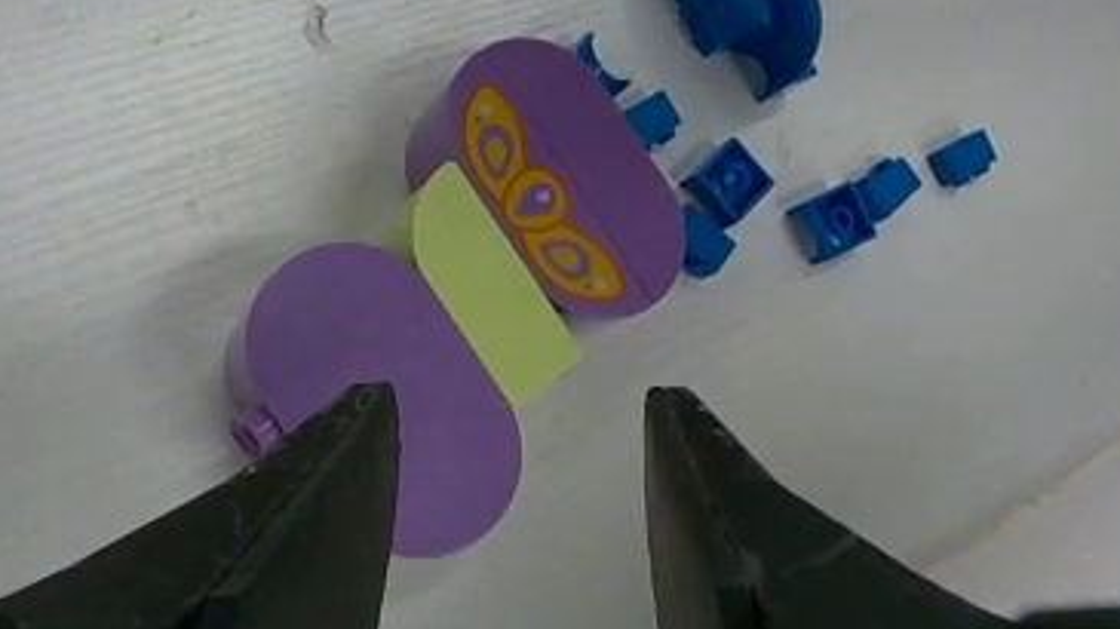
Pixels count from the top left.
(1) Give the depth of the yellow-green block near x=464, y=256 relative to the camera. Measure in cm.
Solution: Somewhere near 23.5 centimetres.
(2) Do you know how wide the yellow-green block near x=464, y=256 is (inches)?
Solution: Around 0.7 inches across.
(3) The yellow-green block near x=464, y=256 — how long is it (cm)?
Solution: close to 4.6 centimetres
